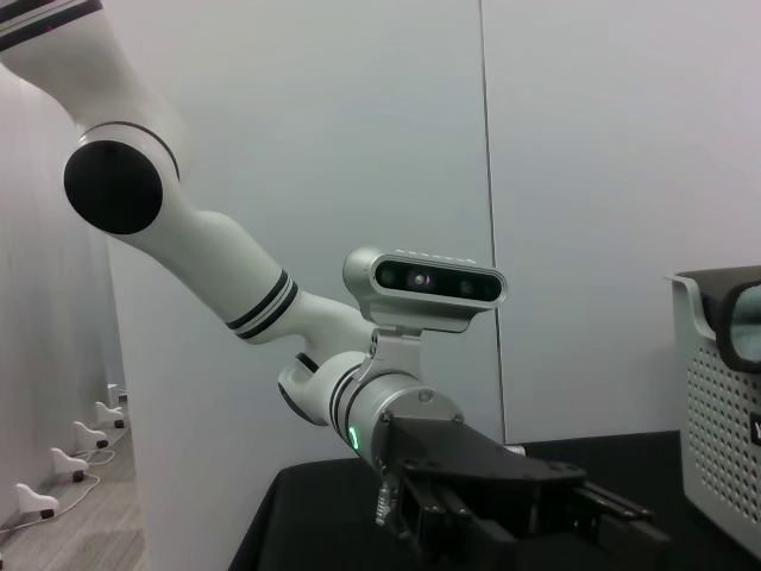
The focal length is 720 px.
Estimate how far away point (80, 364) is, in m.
2.558
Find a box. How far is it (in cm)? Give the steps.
Pixel: (718, 393)
Edge pixels: (714, 270), (714, 522)
Size in the image = 522 - 270 = 252 px
Actual size: about 20.5 cm
Depth = focal length * actual size / size in the image = 720 * 20.5 / 252 = 58.6 cm
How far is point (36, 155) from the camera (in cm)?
238.8
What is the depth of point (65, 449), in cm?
236.3
